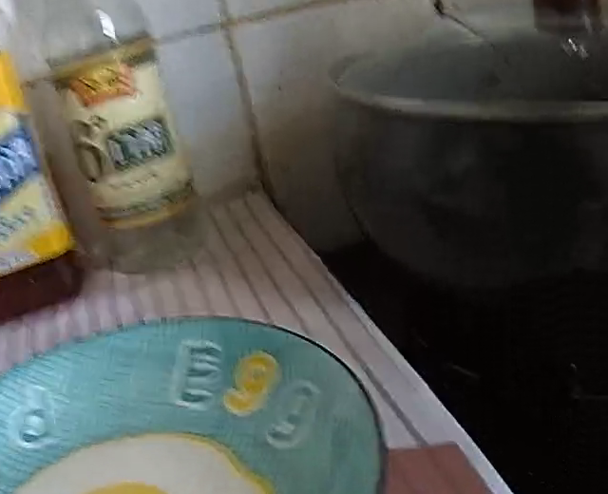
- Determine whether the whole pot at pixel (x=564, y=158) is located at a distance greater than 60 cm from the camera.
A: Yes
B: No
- B: No
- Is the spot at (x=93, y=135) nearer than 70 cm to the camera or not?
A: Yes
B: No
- A: Yes
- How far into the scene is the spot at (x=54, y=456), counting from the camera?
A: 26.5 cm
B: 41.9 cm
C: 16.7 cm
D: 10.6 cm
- A: 26.5 cm
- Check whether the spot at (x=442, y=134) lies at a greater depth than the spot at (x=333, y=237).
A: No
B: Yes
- A: No
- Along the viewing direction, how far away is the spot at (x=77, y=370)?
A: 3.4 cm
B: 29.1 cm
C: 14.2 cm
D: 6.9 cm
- B: 29.1 cm
